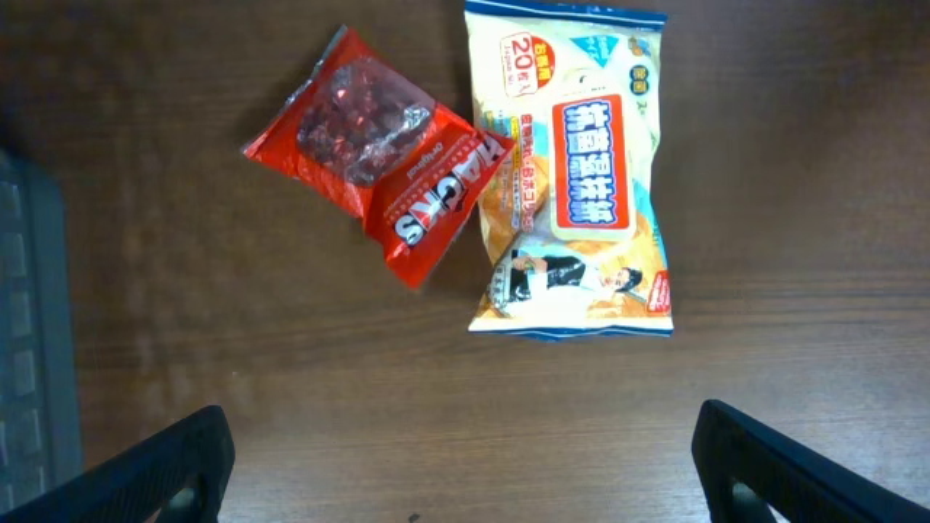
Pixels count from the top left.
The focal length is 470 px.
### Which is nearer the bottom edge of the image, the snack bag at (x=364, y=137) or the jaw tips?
the jaw tips

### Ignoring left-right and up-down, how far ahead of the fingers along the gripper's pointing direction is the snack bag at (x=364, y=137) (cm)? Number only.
23.4

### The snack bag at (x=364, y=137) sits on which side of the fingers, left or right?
left

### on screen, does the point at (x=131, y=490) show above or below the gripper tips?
below

